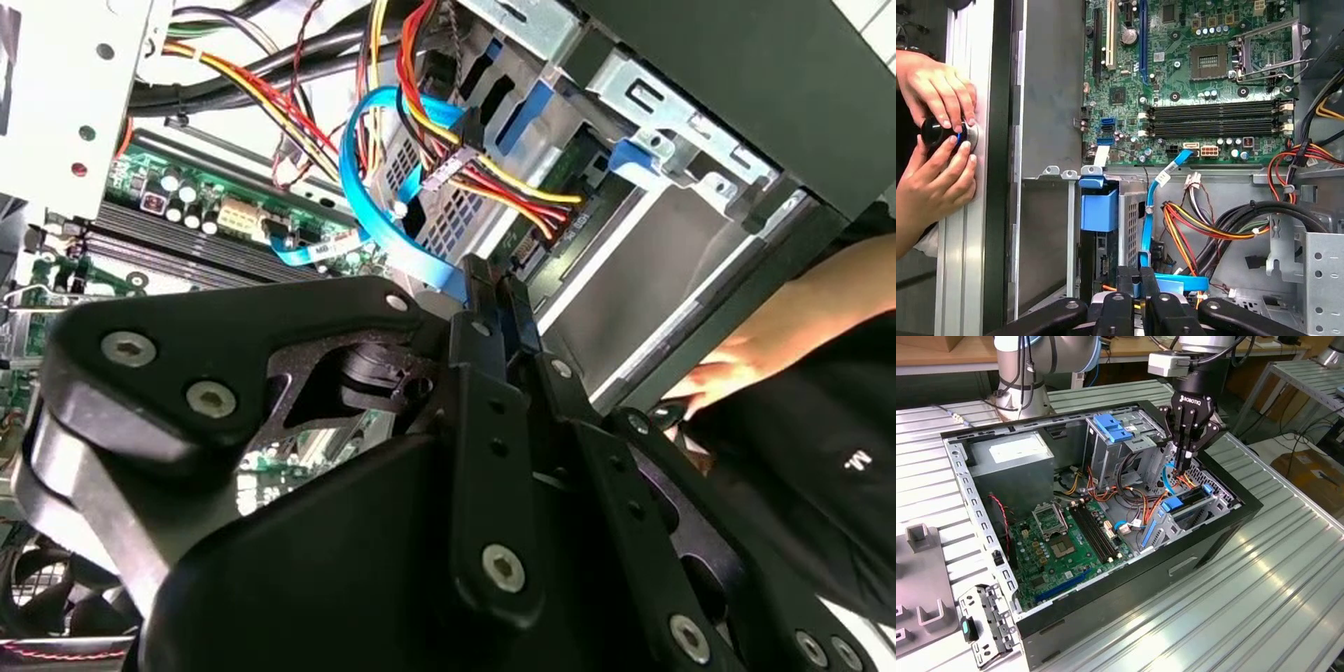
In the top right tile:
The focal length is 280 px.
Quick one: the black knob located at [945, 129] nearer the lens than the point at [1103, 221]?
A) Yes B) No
B)
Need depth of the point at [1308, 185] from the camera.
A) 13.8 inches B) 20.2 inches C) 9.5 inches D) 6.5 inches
C)
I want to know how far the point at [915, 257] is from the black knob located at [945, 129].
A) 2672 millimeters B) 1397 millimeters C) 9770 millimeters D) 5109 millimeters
B)
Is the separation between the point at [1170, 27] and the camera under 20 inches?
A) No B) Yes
B)
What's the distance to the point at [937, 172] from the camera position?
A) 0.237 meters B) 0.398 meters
B)
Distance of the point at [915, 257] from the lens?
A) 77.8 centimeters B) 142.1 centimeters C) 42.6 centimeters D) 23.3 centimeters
B)
